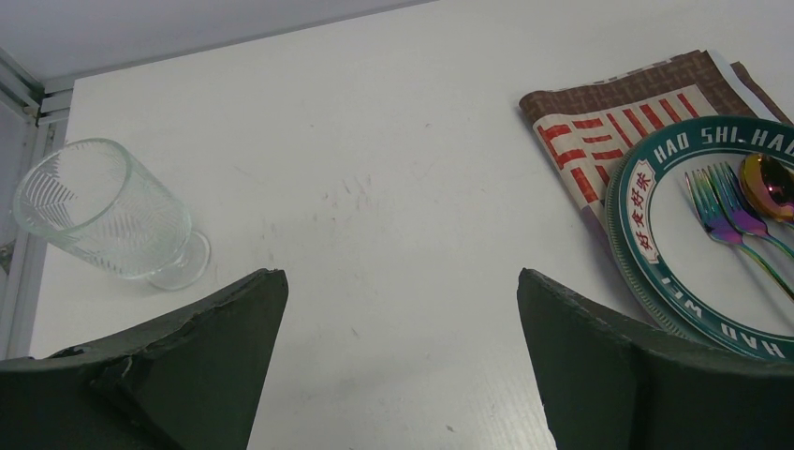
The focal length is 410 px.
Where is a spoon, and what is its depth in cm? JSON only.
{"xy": [765, 177], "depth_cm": 29.4}
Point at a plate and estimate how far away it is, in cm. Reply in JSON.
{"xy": [701, 286], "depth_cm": 27.6}
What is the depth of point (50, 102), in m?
0.452
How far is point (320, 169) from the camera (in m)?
0.367
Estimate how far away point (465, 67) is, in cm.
41.3
